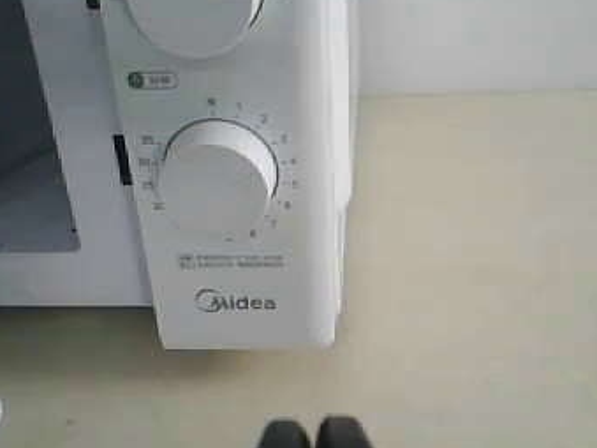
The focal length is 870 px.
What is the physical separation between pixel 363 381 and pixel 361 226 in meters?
0.138

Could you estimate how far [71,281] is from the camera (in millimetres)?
425

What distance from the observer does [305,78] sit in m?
0.325

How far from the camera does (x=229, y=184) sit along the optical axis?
13.16 inches

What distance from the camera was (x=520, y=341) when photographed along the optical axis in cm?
41.5

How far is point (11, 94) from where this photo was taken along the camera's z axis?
19.62 inches

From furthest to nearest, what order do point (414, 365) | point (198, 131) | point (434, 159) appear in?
point (434, 159), point (414, 365), point (198, 131)

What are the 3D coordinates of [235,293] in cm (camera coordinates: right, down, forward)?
(-2.8, 3.0, 37.7)

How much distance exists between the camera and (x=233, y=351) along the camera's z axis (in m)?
0.423

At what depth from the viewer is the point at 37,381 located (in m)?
0.415

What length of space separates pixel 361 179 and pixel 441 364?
19.0cm

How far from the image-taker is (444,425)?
0.370 m

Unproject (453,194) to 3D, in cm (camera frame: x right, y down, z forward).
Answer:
(9.7, -1.8, 54.0)

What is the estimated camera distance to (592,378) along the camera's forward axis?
0.388 m

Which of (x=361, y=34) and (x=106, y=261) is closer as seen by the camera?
(x=106, y=261)

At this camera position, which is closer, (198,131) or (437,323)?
(198,131)

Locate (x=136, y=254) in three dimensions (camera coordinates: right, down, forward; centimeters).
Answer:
(-7.1, 1.4, 38.4)

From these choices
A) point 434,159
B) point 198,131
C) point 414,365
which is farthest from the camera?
point 434,159

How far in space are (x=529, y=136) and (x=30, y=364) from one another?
363 mm

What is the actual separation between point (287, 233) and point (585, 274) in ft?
0.610

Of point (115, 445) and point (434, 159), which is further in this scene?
point (434, 159)

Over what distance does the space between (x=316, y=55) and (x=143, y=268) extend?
0.129m

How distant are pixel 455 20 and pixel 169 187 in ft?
1.226
